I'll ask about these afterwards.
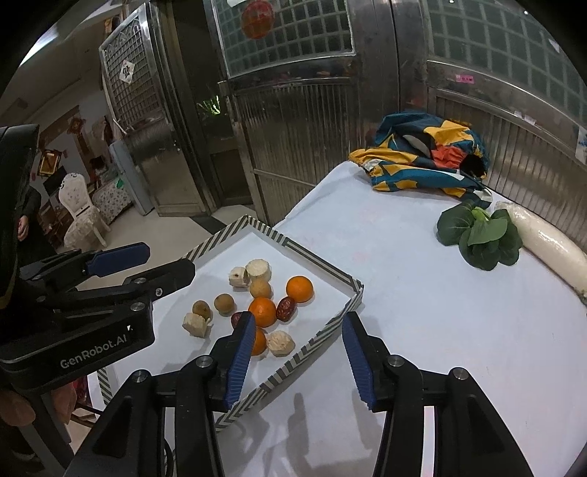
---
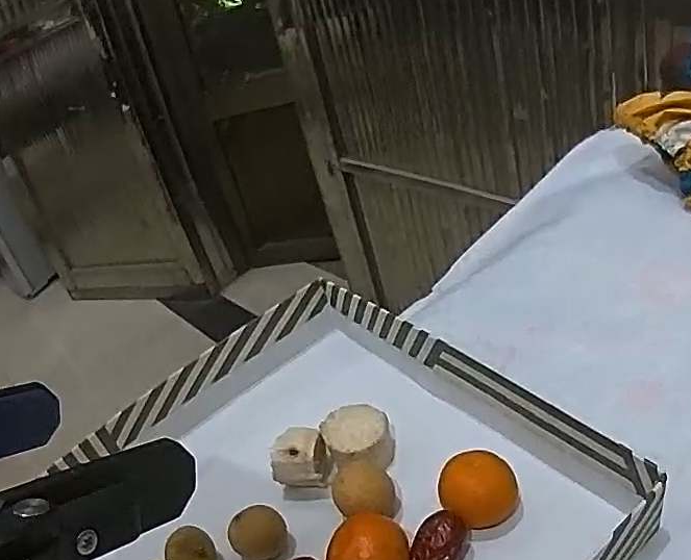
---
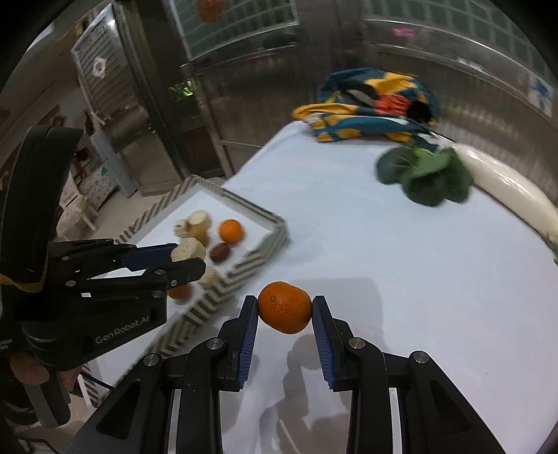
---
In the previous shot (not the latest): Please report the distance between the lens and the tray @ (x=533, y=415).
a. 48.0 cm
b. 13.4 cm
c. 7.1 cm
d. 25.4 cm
d.
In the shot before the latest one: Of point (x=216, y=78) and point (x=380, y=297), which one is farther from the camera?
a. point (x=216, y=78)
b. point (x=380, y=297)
a.
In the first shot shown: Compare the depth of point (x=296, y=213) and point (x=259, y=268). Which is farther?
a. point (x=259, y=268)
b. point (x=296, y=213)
b.
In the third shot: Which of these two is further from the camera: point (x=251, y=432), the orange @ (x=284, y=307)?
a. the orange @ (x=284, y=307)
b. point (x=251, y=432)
b.
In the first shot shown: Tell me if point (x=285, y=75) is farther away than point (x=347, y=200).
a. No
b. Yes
b.
